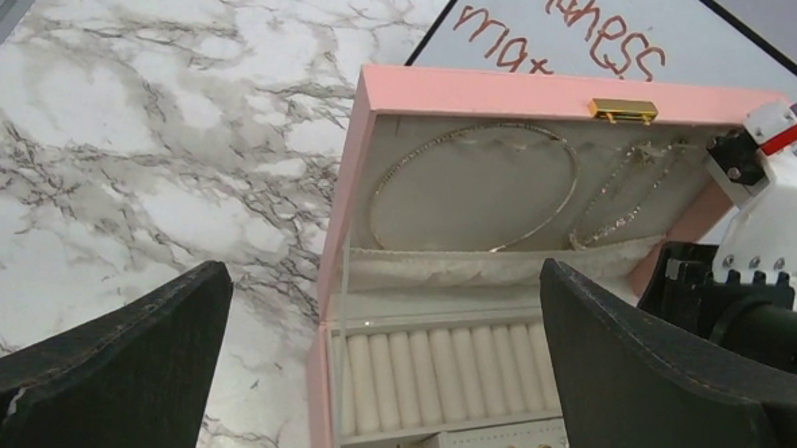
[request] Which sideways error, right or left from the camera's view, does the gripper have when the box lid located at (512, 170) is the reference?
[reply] Left
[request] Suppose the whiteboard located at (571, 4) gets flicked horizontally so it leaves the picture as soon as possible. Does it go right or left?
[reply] Right
